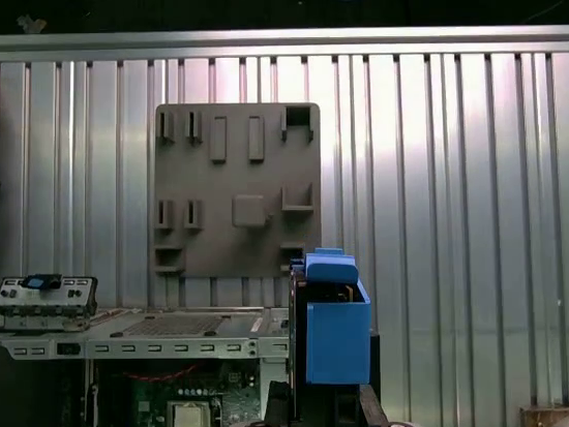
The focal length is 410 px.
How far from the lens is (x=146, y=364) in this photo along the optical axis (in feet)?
1.573

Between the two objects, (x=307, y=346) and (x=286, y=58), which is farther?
(x=286, y=58)

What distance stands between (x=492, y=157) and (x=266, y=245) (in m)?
0.311

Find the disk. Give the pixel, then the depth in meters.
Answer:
(333, 328), 0.121 meters

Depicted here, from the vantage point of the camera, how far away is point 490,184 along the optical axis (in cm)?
51.4

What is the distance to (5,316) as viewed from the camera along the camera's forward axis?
38.9 cm

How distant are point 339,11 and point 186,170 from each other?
1.079m

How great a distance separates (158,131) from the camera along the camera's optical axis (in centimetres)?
49.9

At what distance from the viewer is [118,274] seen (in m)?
0.515

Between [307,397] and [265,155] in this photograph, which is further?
[265,155]

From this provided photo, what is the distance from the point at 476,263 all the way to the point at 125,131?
1.559ft

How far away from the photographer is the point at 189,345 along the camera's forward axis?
336mm

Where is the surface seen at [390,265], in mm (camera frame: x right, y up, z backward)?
(133, -65, -508)

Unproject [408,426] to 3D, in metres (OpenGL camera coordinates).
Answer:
(0.035, -0.060, -0.112)

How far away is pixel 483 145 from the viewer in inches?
20.40

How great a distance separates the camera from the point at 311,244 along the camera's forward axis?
1.664 feet

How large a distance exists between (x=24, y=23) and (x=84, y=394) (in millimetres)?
1354

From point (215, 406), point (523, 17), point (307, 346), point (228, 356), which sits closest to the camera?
point (307, 346)
